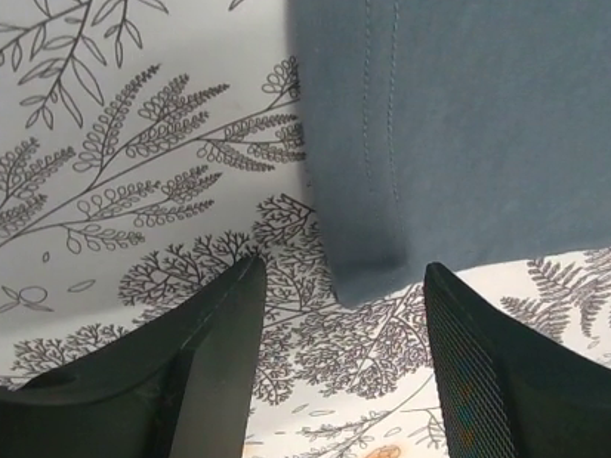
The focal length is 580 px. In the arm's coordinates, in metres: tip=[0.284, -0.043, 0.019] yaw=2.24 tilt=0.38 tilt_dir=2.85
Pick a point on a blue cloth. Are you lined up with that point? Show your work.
Blue cloth: at (565, 48)
Where the gripper would land: (331, 254)
Offset right in the picture ≈ 0.058 m
Offset up in the picture ≈ 0.050 m
Picture right, in the arm's axes = (cos(yaw), sin(yaw)) = (cos(2.24), sin(2.24)) = (-0.620, 0.784)
Picture up, in the arm's axes = (-sin(yaw), cos(yaw)) = (-0.784, -0.620)
Move = offset right × picture right + offset up × picture up = 0.058 × (-0.620, 0.784) + 0.050 × (-0.784, -0.620) = (-0.075, 0.014) m
Goal = tip + move = (0.284, -0.043) + (-0.075, 0.014) = (0.209, -0.029) m
Distance to move = √((-0.075)² + 0.014²) = 0.076 m
Lined up (within 0.02 m)? 0.076 ≥ 0.02, so no
